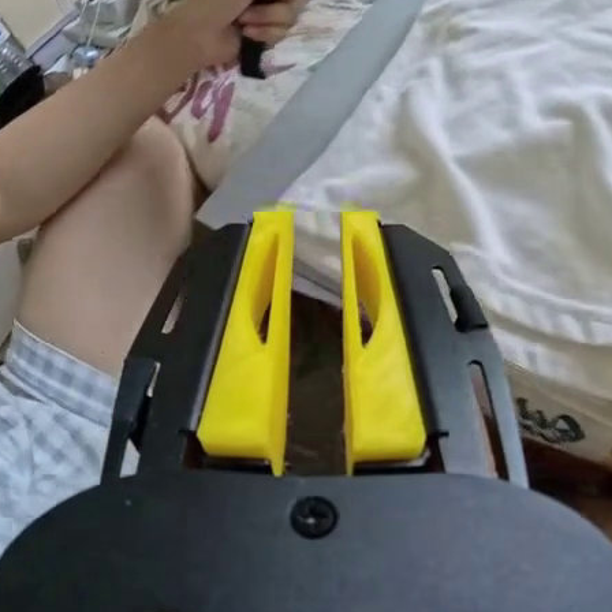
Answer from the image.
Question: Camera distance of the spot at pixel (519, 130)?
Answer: roughly 26 centimeters

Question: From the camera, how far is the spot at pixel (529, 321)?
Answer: roughly 22 centimeters

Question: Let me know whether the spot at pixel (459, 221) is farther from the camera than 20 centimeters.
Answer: yes

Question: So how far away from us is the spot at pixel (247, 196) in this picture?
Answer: roughly 36 centimeters

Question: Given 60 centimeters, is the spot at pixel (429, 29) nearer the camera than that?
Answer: yes

